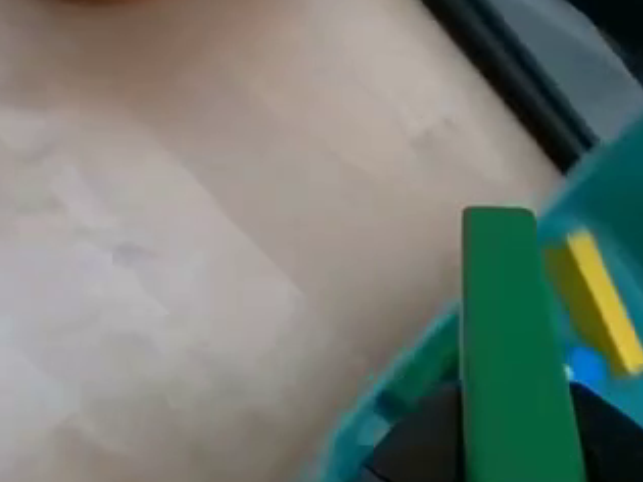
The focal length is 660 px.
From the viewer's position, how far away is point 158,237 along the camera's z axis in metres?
0.289

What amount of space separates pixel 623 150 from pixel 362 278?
130 mm

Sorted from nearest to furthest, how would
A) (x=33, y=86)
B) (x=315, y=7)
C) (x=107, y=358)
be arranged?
(x=107, y=358), (x=33, y=86), (x=315, y=7)

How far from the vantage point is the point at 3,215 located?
27.6 cm

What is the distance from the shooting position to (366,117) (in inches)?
13.10

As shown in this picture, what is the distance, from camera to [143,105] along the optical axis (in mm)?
303

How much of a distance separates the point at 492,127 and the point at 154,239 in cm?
18.3

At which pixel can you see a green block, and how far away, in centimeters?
[505, 393], 8.4 centimeters

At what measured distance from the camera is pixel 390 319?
0.307 meters

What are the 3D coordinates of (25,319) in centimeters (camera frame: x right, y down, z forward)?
(-10.8, 3.0, 26.7)

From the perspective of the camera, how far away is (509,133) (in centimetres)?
35.6

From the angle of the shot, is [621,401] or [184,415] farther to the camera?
[621,401]

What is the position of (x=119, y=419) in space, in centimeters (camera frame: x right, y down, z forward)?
(-7.6, 6.9, 26.6)

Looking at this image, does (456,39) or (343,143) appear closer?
(343,143)

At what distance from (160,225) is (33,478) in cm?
10.6

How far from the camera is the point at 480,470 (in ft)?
0.240

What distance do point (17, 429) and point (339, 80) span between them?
0.204 m

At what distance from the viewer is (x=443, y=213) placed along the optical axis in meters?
0.331
